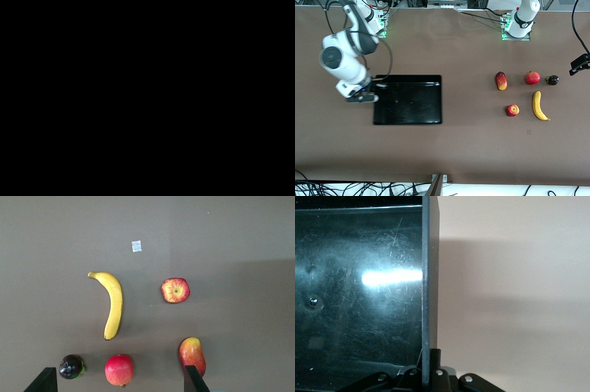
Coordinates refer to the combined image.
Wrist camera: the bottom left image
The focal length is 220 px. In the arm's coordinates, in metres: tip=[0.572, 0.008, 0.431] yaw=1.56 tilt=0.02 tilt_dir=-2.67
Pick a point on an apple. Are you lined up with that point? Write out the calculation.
Apple: pixel (175, 290)
Going straight down, the gripper lands at: (133, 300)
Error right in the picture ≈ 0.109 m
Error up in the picture ≈ 0.029 m
Picture right, in the arm's axes = (cos(yaw), sin(yaw)) = (cos(1.56), sin(1.56)) = (0.011, 1.000)
Picture up, in the arm's axes = (-sin(yaw), cos(yaw)) = (-1.000, 0.011)
Move = error right × picture right + error up × picture up = 0.109 × (0.011, 1.000) + 0.029 × (-1.000, 0.011) = (-0.028, 0.109) m
Goal = tip + move = (0.572, 0.008) + (-0.028, 0.109) = (0.544, 0.117) m
Distance to move = √((-0.028)² + 0.109²) = 0.113 m
Lined up (within 0.02 m)? 0.113 ≥ 0.02, so no
